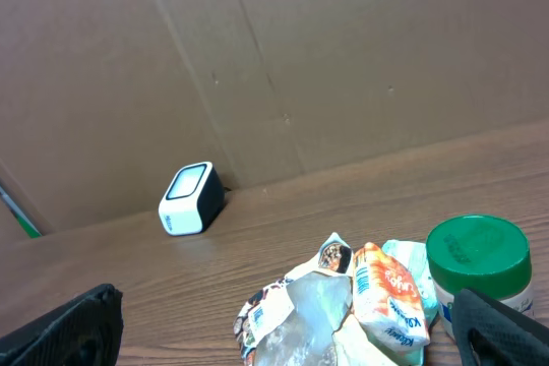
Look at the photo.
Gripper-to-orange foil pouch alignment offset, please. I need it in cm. 6.8 to the right, then 11.4 down
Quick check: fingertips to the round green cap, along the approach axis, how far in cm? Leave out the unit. 12.2
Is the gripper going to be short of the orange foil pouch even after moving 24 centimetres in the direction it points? no
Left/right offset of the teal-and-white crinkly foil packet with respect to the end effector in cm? 10.7 to the right
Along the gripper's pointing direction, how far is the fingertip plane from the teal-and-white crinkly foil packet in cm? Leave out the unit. 18.9
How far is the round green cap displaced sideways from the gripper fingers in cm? 12.8 to the right
